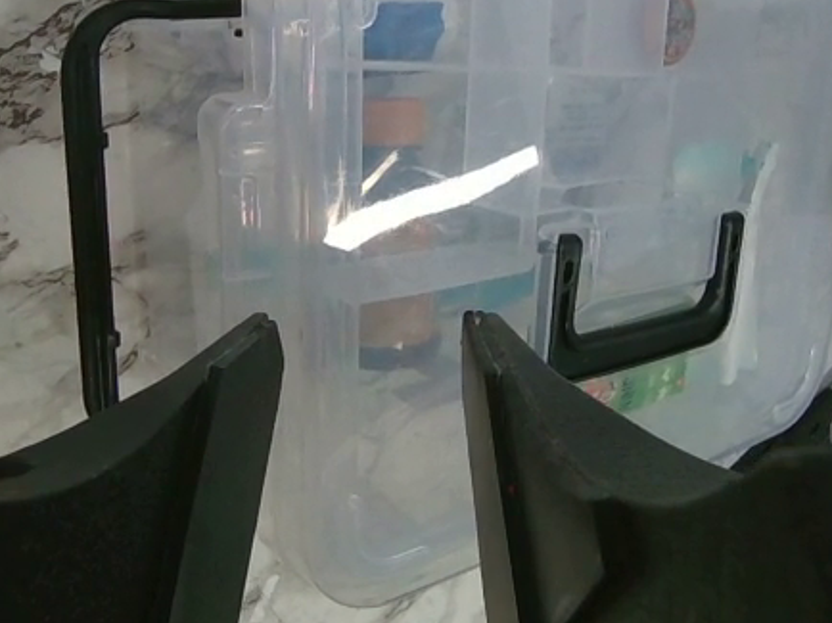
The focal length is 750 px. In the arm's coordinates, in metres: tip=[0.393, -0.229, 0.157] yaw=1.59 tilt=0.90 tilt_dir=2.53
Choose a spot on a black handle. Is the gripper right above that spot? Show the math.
Black handle: pixel (85, 137)
Going straight down, the gripper lands at: (352, 320)
Error right in the image: about -0.037 m
Error up in the image: about 0.037 m
Image right, in the arm's axes = (cos(yaw), sin(yaw)) = (cos(1.59), sin(1.59)) = (-0.019, 1.000)
Image up, in the arm's axes = (-sin(yaw), cos(yaw)) = (-1.000, -0.019)
Move = error right * image right + error up * image up = -0.037 * (-0.019, 1.000) + 0.037 * (-1.000, -0.019) = (-0.036, -0.038) m
New position = tip + move = (0.393, -0.229) + (-0.036, -0.038) = (0.357, -0.267) m
Distance to move = sqrt((-0.036)^2 + (-0.038)^2) = 0.052 m
Lined up (within 0.02 m)? 0.052 >= 0.02, so no
